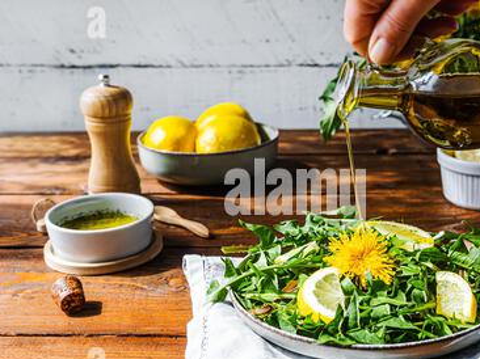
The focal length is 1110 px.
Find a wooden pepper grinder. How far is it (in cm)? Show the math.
Pixel: (109, 138)
Edge pixels: (102, 75), (116, 191)
Size in pixels = sqrt((116 - 102)^2 + (191 - 75)^2) = 117 px
True size ≈ 13.8 cm
Distance from the camera = focal length * true size / size in pixels = 1110 * 13.8 / 117 = 130.9 cm
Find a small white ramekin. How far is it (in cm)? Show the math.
Pixel: (100, 237)
Edge pixels: (49, 236), (151, 222)
Size in pixels = sqrt((151 - 49)^2 + (236 - 222)^2) = 103 px
True size ≈ 10.7 cm
Distance from the camera = focal length * true size / size in pixels = 1110 * 10.7 / 103 = 115.3 cm
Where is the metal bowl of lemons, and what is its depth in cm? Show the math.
Pixel: (207, 147)
Edge pixels: (139, 153), (277, 139)
Size in pixels = sqrt((277 - 139)^2 + (153 - 139)^2) = 139 px
True size ≈ 17.4 cm
Distance from the camera = focal length * true size / size in pixels = 1110 * 17.4 / 139 = 138.9 cm
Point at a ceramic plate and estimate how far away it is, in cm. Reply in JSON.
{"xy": [390, 347], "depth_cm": 95.4}
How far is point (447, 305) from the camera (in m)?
0.999
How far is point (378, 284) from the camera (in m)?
1.016
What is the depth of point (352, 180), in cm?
143.2
